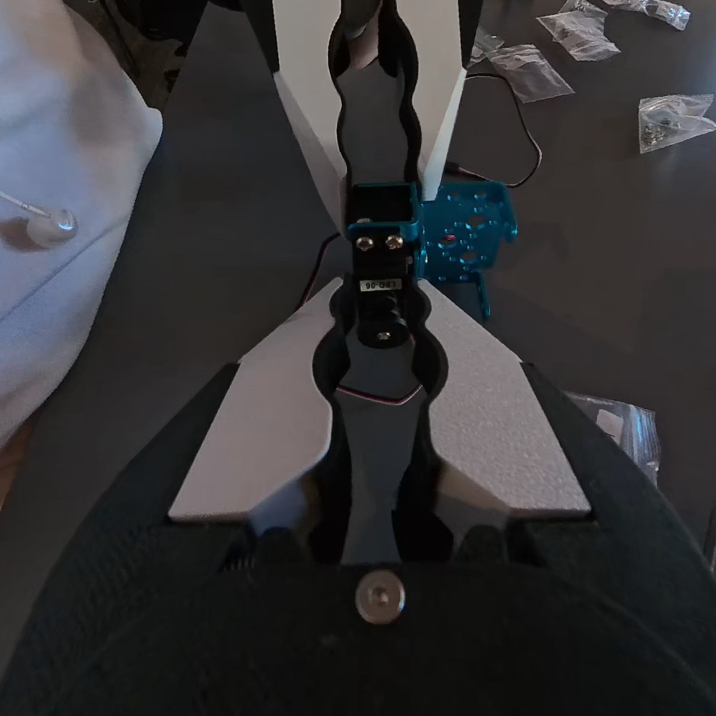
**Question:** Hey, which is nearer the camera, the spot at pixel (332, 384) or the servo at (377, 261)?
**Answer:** The spot at pixel (332, 384)

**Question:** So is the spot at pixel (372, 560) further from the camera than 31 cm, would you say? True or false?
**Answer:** False

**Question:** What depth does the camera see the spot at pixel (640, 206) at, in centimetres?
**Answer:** 21.3 cm

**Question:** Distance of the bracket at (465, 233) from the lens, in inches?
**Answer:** 6.1 in

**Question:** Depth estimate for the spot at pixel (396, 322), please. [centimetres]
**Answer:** 14.6 cm

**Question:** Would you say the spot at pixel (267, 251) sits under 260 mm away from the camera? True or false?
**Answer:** True

